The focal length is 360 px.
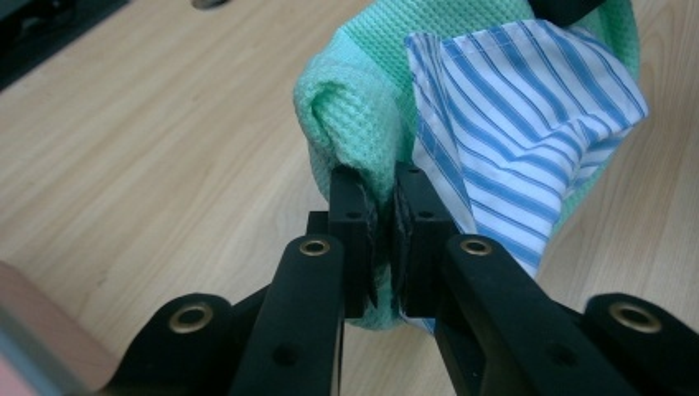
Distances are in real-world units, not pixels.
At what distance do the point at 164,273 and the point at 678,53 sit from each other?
402 millimetres

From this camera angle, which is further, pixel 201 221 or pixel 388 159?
pixel 201 221

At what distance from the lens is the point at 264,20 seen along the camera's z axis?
13.80 inches

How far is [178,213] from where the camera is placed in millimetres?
244

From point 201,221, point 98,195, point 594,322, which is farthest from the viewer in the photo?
point 98,195

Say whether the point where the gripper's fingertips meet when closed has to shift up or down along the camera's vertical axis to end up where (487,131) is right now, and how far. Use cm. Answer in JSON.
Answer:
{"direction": "up", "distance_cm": 2.7}

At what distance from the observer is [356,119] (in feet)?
0.32

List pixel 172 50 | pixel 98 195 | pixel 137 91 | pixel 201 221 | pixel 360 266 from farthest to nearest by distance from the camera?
pixel 172 50 → pixel 137 91 → pixel 98 195 → pixel 201 221 → pixel 360 266

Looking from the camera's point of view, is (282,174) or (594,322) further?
(282,174)

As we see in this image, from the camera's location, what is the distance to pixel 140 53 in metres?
0.34

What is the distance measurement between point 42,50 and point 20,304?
192.5cm

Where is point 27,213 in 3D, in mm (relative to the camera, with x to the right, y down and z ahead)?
(-235, 11, 258)

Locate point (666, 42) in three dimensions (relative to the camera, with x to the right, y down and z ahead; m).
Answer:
(0.249, -0.123, 0.280)

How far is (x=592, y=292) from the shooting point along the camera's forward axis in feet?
0.62

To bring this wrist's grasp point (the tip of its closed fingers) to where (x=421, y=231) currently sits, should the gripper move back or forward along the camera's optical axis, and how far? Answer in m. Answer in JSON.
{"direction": "back", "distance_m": 0.033}

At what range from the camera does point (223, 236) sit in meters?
0.23

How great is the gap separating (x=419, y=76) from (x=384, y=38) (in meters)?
0.02

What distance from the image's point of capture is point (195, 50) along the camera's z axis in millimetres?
337

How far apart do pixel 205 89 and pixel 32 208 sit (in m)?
0.15

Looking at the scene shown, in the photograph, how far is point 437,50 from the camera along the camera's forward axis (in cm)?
13.0

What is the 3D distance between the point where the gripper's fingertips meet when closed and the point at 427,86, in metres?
0.04

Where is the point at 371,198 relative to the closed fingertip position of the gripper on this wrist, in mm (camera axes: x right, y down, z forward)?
(-4, -2, -10)

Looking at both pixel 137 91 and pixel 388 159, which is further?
pixel 137 91

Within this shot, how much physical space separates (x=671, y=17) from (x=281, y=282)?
1.296 feet

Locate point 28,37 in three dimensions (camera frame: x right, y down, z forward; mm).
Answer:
(-1444, -725, 1602)

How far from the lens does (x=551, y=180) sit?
0.396 feet

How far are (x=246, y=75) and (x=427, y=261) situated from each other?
282 mm
